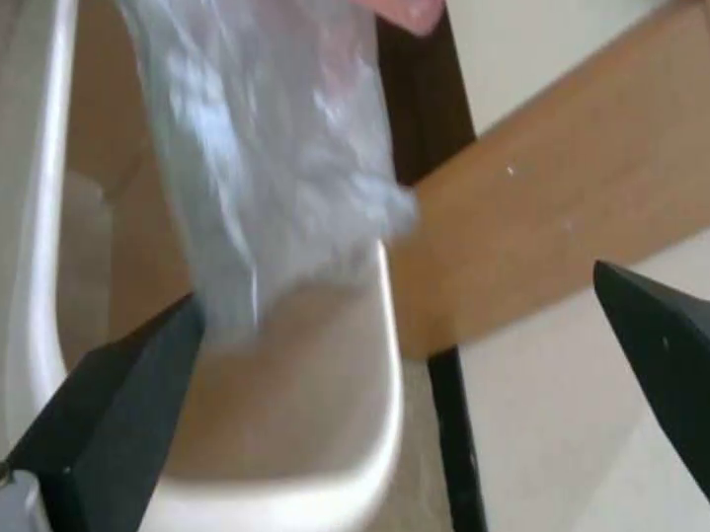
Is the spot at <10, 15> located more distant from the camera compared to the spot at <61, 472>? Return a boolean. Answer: true
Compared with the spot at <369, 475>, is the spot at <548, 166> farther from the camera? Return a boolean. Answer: true
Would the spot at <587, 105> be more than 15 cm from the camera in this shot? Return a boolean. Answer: true
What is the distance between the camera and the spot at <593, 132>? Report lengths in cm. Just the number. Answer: 36.1
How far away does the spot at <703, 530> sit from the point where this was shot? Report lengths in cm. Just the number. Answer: 48.6
